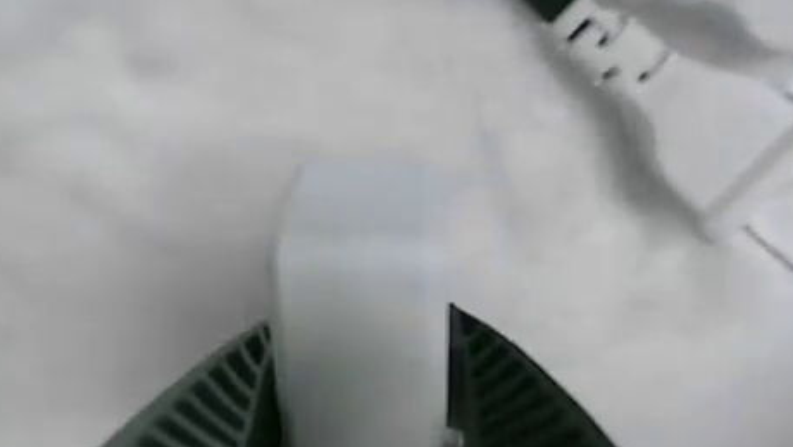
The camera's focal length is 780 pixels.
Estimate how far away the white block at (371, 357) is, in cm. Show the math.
Actual span ~ 2.2 cm
Edges: (273, 353), (445, 360)
Span in the image = sqrt((445 - 273)**2 + (360 - 353)**2) = 172 px
Depth = focal length * actual span / span in the image = 780 * 2.2 / 172 = 10.0 cm
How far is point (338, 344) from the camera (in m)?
0.101
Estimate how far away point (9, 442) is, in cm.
14.0
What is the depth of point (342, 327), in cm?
10.0
